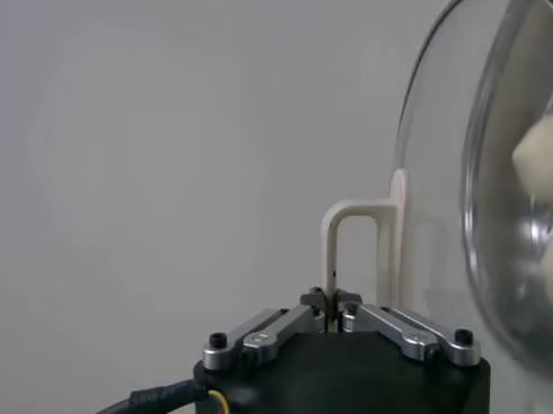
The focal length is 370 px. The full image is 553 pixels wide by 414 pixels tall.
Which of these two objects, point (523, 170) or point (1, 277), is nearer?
point (523, 170)

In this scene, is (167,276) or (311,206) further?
(167,276)

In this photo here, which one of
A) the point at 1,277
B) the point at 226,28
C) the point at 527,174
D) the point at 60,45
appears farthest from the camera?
the point at 1,277

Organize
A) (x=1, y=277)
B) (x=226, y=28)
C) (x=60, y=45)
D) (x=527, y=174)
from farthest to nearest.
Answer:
(x=1, y=277) > (x=60, y=45) > (x=226, y=28) > (x=527, y=174)

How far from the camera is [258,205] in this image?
575 millimetres

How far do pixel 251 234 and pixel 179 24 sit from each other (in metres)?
0.333

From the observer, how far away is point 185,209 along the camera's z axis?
594mm

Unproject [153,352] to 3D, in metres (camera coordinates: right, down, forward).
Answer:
(-0.201, 0.240, 0.625)

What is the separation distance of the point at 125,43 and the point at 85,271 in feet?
1.204

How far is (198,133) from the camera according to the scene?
0.578 meters

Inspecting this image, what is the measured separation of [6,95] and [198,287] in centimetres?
42.8

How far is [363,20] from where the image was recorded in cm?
52.7

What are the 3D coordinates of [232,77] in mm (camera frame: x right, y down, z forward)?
(-64, -194, 561)

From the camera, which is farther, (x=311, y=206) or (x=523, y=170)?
(x=311, y=206)

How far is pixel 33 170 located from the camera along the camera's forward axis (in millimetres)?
627

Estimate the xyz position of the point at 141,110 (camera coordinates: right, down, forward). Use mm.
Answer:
(-206, -148, 588)

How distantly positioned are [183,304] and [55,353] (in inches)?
9.54

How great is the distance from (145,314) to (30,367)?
22.8 centimetres

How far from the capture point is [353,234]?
0.557 metres

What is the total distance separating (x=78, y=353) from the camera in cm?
64.5

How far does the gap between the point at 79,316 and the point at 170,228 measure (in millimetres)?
221

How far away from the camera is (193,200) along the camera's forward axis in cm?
59.1

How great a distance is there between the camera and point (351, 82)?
53.7cm
